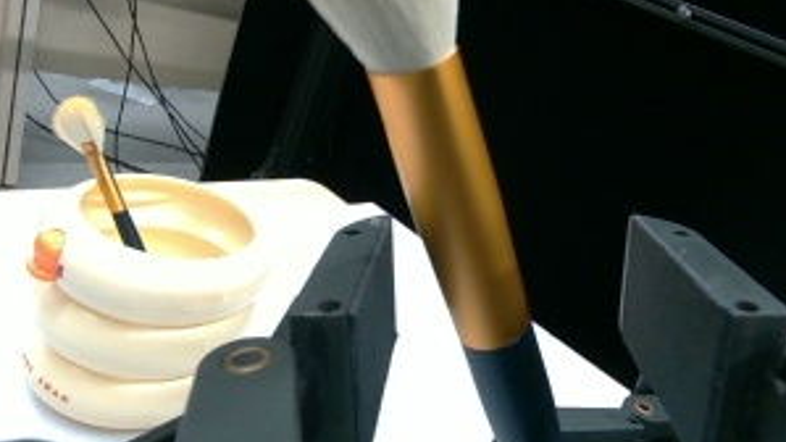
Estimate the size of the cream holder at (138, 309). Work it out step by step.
Real size ≈ 12.6 cm
Edges: (103, 425), (173, 180)
Size in pixels = √((173 − 103)² + (425 − 180)²) = 255 px
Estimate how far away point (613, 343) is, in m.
1.13
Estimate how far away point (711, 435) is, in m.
0.07
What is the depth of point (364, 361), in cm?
7.6
